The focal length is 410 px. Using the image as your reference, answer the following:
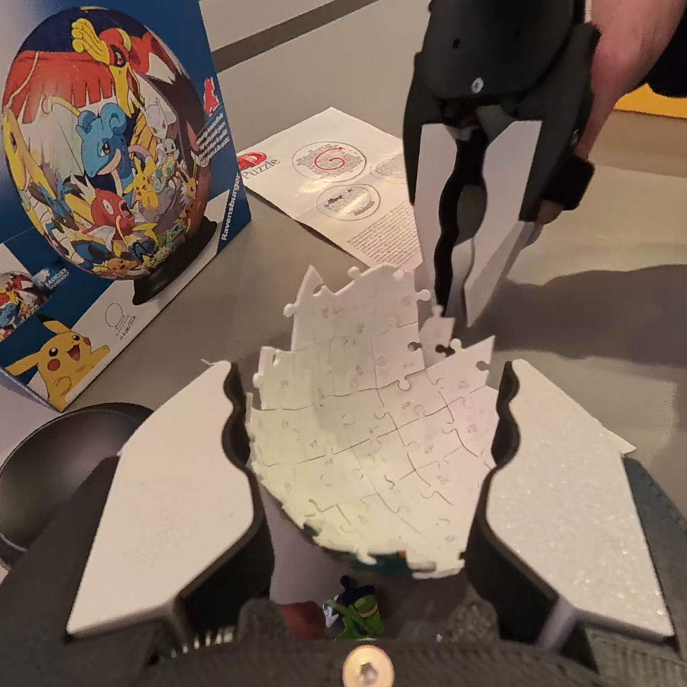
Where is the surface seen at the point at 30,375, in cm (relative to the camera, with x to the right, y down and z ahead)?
(-15.3, 1.8, 21.1)

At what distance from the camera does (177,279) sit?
284 millimetres

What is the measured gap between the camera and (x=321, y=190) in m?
0.359

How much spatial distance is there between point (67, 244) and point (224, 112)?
130 millimetres

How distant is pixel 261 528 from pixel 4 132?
0.193 m

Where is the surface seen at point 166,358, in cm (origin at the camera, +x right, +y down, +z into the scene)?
(-10.7, 1.2, 25.7)

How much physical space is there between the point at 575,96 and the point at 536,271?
0.447 feet

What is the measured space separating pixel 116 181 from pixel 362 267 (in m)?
0.152

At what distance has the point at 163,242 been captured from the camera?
10.42 inches

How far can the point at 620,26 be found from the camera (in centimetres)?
20.3

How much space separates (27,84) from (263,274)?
146 millimetres

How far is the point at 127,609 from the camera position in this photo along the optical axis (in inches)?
2.25

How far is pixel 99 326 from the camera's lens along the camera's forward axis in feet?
0.788

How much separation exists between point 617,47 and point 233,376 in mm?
236

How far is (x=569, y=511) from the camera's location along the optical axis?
0.068m

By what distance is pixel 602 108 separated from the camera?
21.2 centimetres

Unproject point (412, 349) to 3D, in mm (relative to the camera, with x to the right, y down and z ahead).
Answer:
(35, 5, 200)

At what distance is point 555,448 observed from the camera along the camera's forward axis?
0.271 feet
